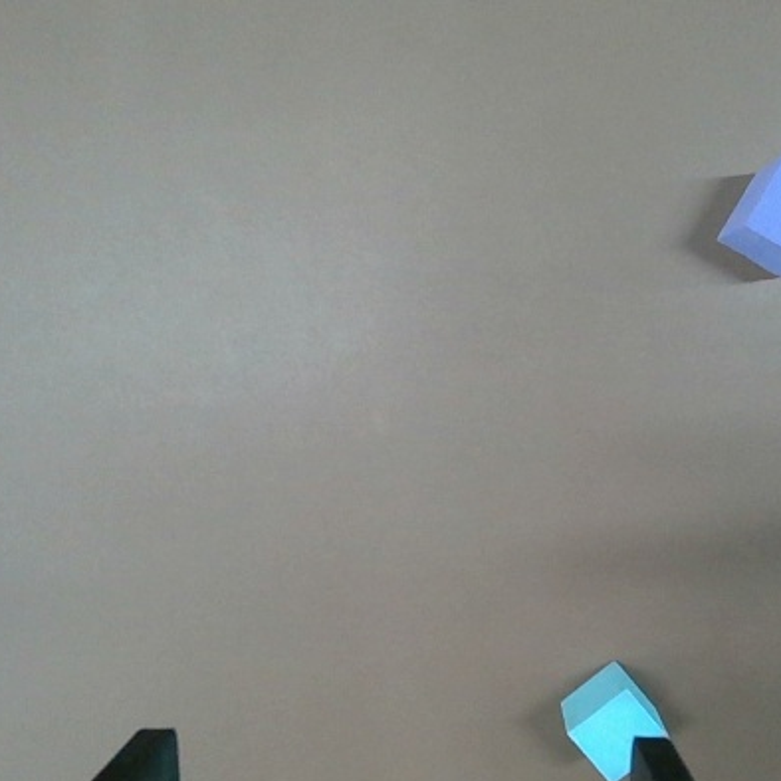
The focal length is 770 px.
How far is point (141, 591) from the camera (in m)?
0.67
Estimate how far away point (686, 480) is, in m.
0.64
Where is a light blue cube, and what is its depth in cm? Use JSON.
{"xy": [609, 712], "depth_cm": 61.3}
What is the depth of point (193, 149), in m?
0.61
